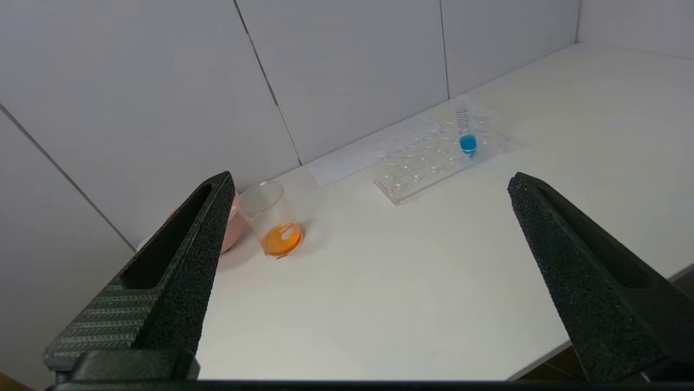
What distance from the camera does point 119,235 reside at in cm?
72.7

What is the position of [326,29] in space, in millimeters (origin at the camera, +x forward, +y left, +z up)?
(663, 32, 310)

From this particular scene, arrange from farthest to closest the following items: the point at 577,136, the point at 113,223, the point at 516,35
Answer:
1. the point at 516,35
2. the point at 113,223
3. the point at 577,136

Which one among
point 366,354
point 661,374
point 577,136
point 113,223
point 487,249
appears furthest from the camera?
point 113,223

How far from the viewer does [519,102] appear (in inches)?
29.15

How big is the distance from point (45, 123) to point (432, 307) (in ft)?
2.204

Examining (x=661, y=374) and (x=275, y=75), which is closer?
(x=661, y=374)

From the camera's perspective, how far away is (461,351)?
15.69 inches

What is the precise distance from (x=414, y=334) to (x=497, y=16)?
0.716 metres

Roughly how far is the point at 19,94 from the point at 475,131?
0.782m

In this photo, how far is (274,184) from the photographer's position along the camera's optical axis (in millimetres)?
583

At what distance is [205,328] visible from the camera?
51.5cm

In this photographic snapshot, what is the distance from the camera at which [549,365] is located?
0.377 meters

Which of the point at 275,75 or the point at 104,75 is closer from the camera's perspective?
the point at 104,75

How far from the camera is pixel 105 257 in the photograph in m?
0.743

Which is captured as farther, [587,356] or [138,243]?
[138,243]

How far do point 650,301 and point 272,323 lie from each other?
479 mm

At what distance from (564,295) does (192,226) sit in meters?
0.099

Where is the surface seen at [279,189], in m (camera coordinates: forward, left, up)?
(0.583, 0.106, 0.005)

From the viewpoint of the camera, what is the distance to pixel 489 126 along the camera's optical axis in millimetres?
706

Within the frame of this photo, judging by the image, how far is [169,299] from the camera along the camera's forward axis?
3.00 inches

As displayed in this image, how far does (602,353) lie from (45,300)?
988 mm

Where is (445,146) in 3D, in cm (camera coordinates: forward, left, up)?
(68.8, -20.1, 9.0)
